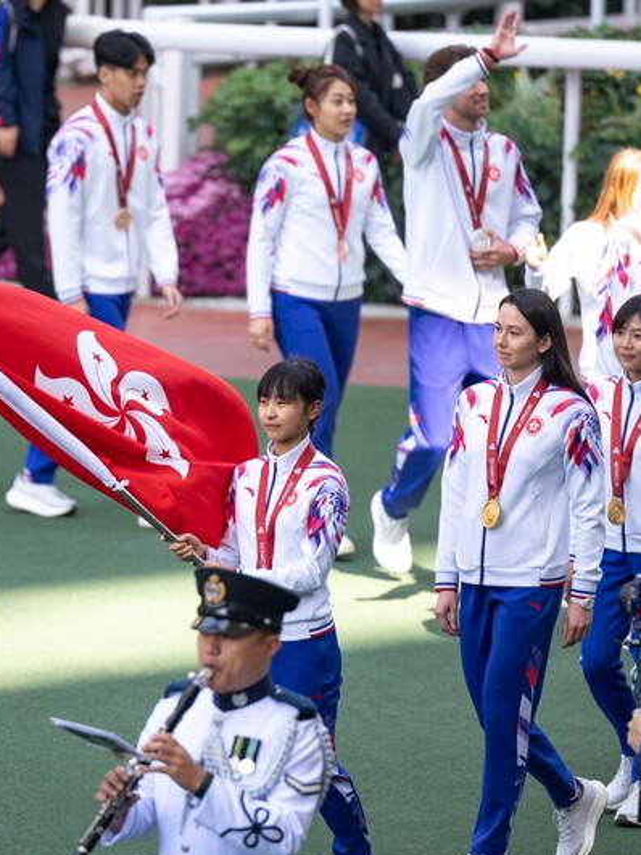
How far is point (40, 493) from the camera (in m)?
28.448
